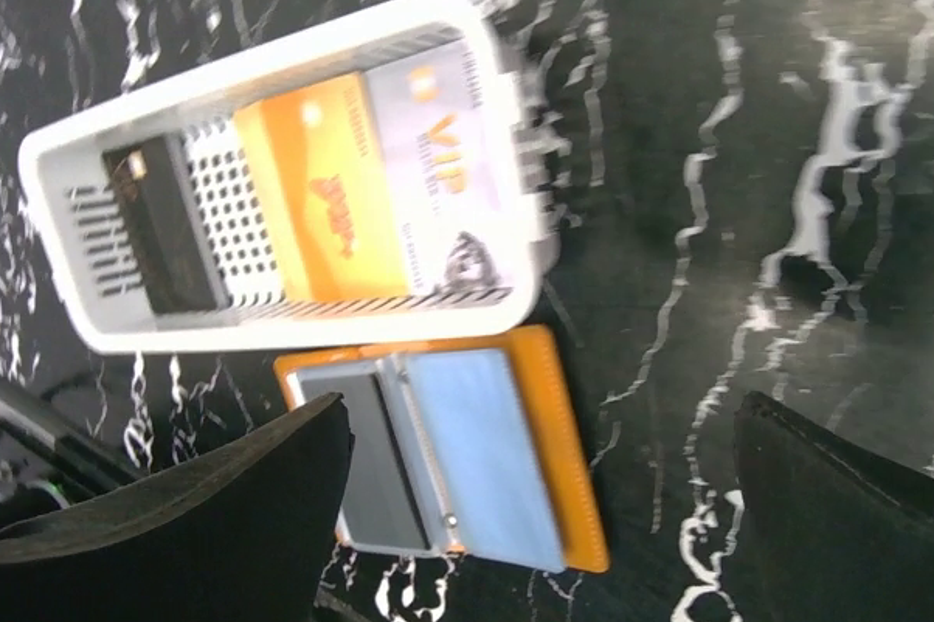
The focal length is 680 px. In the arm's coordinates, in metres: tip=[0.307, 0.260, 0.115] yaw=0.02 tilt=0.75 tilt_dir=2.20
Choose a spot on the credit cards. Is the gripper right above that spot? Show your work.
Credit cards: pixel (356, 171)
Where the gripper would land: (676, 300)
Gap right in the picture ≈ -0.124 m
Gap up in the picture ≈ 0.042 m
Picture right, in the arm's axes = (cos(yaw), sin(yaw)) = (cos(0.02), sin(0.02)) = (1.000, 0.020)
Picture up, in the arm's axes = (-sin(yaw), cos(yaw)) = (-0.020, 1.000)
Move = gap right * picture right + gap up * picture up = -0.124 * (1.000, 0.020) + 0.042 * (-0.020, 1.000) = (-0.125, 0.040) m
New position = tip + move = (0.307, 0.260) + (-0.125, 0.040) = (0.182, 0.300) m
Length of the move = sqrt((-0.125)^2 + 0.040^2) = 0.131 m
Lined up (within 0.02 m)? 0.131 >= 0.02, so no
